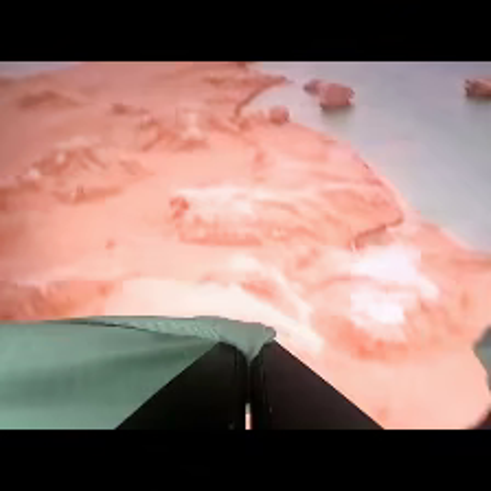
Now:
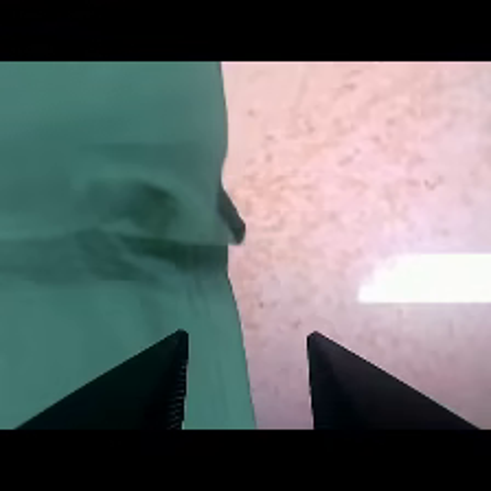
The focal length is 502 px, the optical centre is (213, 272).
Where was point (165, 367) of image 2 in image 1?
on the gripper
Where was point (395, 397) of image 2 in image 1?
on the gripper
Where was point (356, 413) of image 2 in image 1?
on the gripper
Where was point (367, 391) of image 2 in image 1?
on the gripper
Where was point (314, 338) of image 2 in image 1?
on the gripper
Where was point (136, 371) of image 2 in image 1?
on the gripper
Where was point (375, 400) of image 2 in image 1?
on the gripper
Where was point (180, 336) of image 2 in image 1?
on the gripper
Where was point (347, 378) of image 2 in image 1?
on the gripper
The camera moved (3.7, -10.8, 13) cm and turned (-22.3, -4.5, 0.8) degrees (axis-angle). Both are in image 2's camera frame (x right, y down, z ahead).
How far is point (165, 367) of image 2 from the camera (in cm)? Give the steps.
Same point in image 1: it moves with the camera, so can't triangulate
Depth ≈ 13.6 cm
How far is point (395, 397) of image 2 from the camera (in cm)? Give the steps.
Same point in image 1: it moves with the camera, so can't triangulate
Depth ≈ 11.3 cm
